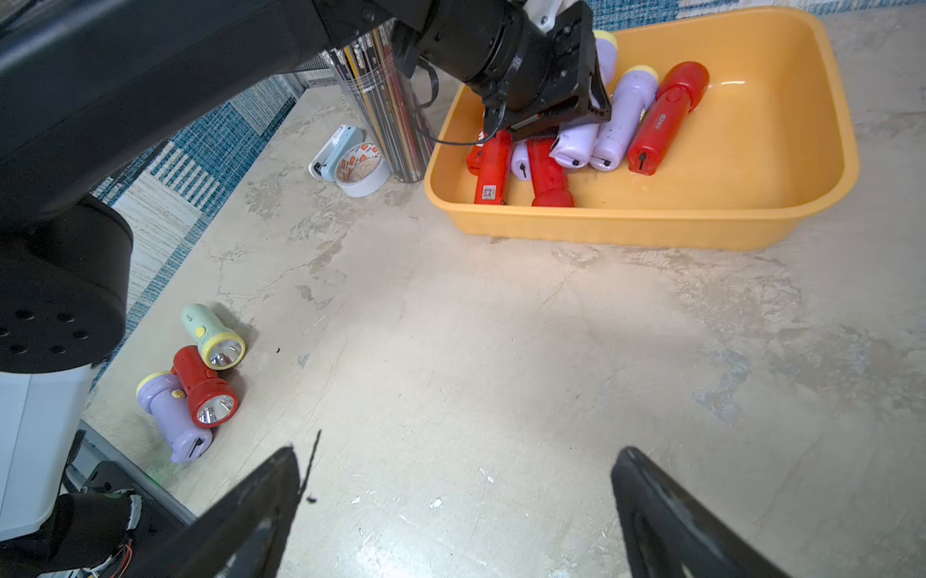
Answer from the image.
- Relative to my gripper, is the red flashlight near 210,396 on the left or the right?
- left
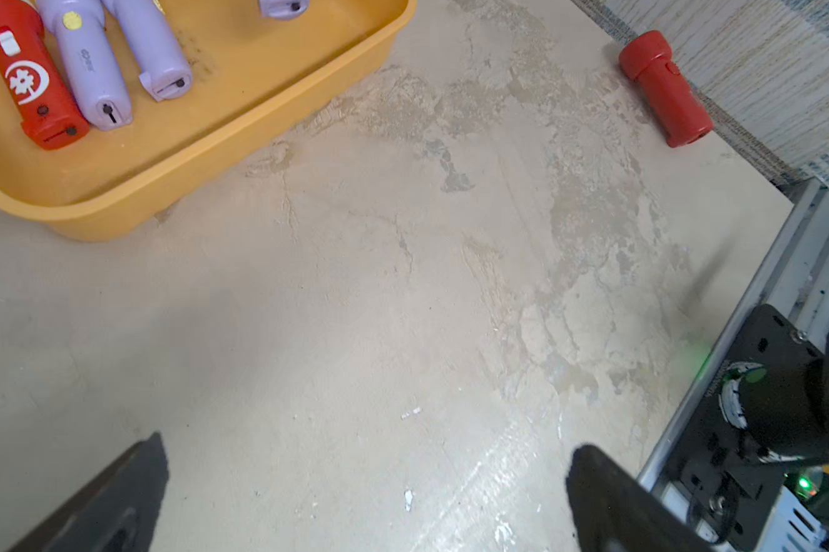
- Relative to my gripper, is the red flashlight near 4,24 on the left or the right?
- left
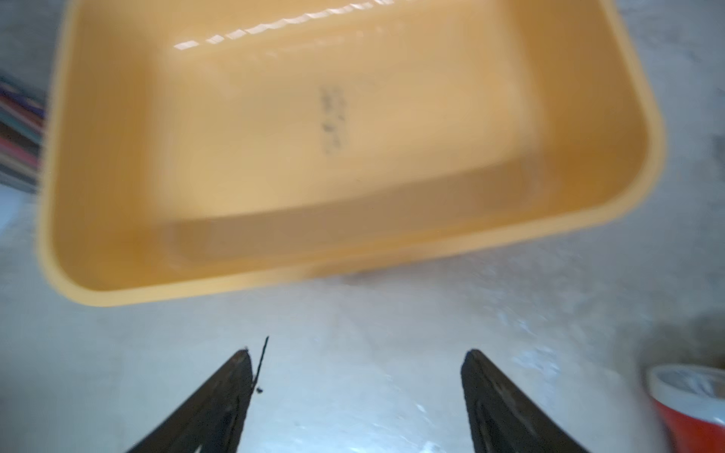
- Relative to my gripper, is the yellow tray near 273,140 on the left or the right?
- left
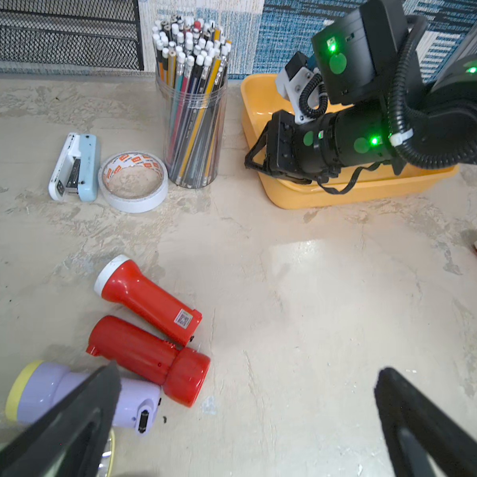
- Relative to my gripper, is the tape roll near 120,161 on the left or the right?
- left
